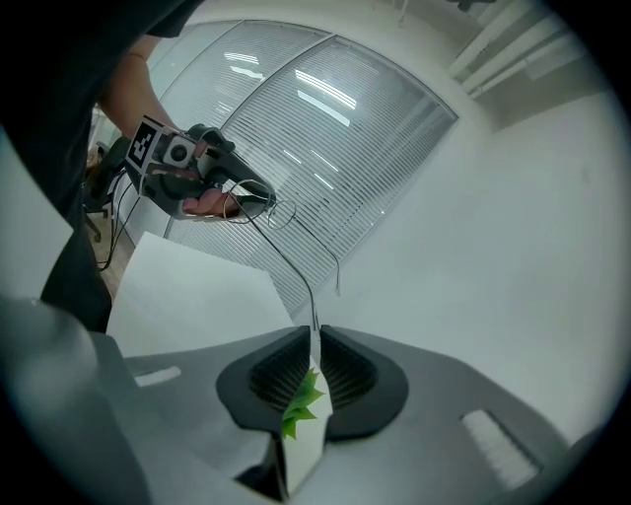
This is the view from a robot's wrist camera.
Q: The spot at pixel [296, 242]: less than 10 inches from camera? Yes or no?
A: No
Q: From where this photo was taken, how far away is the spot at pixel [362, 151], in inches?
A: About 27.2 inches
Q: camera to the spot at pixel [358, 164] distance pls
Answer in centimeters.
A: About 70.7 centimeters
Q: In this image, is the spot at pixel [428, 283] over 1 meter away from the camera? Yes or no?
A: No
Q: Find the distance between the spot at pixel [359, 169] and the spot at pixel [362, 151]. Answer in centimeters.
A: About 10.3 centimeters
